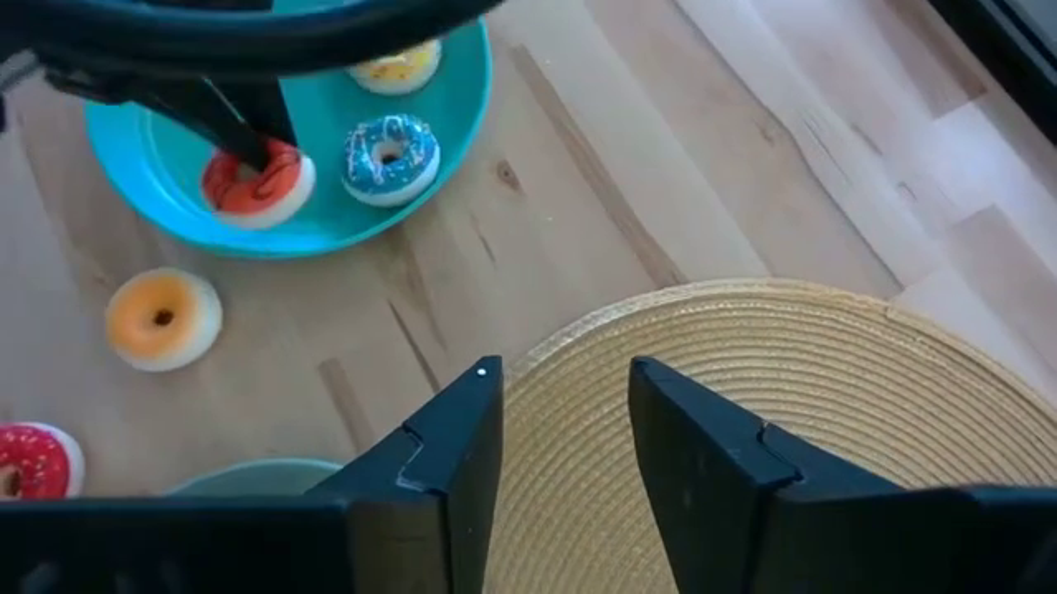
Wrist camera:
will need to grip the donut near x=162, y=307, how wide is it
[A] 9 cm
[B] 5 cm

[B]

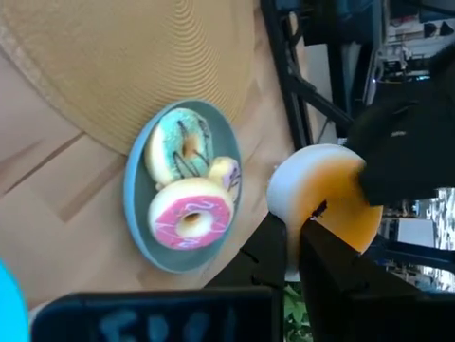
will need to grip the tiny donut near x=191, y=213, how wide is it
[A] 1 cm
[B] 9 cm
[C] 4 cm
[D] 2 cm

[B]

